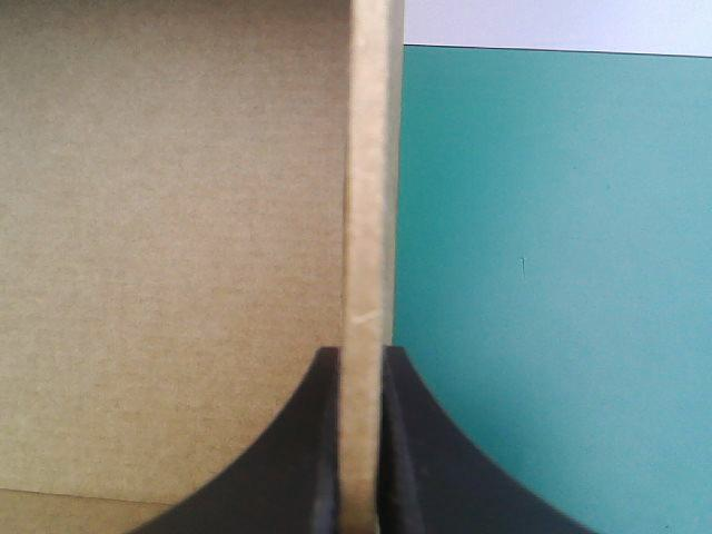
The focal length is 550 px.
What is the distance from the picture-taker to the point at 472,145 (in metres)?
0.50

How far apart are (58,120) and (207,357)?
9.9cm

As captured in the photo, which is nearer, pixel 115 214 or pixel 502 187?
pixel 115 214

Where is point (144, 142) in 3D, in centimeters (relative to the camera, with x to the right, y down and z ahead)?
(-7.4, -3.4, 19.3)

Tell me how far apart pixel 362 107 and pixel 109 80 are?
0.475 feet

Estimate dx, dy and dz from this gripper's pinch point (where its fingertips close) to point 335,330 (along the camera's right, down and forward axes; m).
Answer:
(-0.008, -0.002, 0.062)

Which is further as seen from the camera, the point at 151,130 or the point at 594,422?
the point at 594,422

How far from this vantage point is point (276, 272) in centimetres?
18.7

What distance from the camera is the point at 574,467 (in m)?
0.36

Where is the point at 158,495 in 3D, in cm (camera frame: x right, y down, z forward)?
(-6.7, 8.7, 19.0)

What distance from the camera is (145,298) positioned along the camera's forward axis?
19.2cm

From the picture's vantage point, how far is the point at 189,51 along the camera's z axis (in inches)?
7.54

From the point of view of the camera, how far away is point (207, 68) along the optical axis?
19.1 centimetres

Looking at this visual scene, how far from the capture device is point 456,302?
1.425 ft

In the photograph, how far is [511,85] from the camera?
517mm

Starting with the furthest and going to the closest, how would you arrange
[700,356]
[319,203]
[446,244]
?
[446,244] → [700,356] → [319,203]

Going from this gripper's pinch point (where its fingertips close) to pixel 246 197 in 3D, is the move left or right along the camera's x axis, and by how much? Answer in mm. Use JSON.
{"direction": "left", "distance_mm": 39}

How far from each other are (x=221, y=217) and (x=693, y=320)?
336 mm

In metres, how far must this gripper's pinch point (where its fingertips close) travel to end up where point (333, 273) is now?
0.07

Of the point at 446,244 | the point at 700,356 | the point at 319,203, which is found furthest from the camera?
the point at 446,244

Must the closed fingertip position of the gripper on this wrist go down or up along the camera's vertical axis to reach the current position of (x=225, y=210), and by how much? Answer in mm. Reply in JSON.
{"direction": "up", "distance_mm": 43}

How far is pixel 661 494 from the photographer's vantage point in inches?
13.15

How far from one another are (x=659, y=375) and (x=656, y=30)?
1.020ft

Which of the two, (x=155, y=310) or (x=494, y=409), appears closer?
(x=155, y=310)

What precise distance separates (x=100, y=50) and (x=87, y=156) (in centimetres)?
3.7

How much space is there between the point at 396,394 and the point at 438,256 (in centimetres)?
36.9

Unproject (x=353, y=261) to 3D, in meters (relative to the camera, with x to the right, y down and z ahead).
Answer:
(0.000, 0.003, 0.086)
